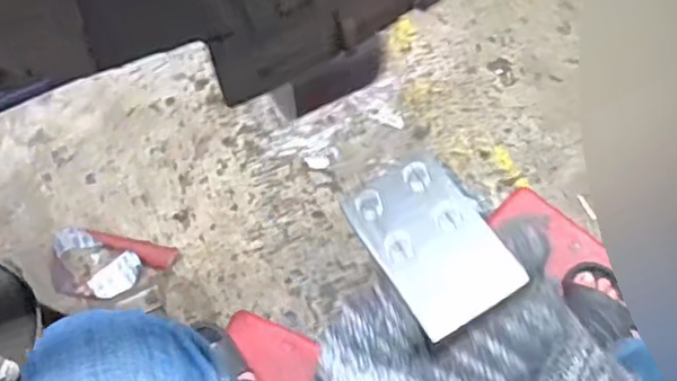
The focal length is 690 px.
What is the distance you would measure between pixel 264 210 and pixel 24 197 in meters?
0.45

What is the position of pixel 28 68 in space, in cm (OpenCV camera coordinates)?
(-10.4, -4.1, 23.1)

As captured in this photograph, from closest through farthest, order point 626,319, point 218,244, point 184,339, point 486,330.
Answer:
point 486,330, point 184,339, point 626,319, point 218,244

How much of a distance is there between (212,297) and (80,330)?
2.586 feet

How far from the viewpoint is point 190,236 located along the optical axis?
4.069 ft

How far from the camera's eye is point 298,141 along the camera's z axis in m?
1.31

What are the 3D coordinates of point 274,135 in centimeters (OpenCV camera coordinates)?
(-12.3, -10.5, 132.6)

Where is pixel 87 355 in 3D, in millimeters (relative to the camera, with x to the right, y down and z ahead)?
(-147, 97, 404)

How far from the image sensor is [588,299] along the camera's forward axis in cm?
88.8

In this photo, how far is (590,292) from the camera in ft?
2.94

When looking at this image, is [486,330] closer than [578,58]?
Yes

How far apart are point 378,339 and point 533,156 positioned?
3.474 ft

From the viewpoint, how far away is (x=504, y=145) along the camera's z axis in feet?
4.27

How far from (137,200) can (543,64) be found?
82.3 cm

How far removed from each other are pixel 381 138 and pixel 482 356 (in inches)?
39.86

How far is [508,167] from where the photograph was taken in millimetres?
1285

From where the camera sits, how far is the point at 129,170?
51.27 inches

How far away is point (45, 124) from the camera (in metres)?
1.35

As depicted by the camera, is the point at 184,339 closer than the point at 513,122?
Yes

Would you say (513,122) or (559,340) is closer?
(559,340)

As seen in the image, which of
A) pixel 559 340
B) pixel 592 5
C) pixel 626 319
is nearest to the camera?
pixel 559 340

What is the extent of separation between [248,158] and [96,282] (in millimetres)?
353

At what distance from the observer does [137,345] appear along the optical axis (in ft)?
1.36
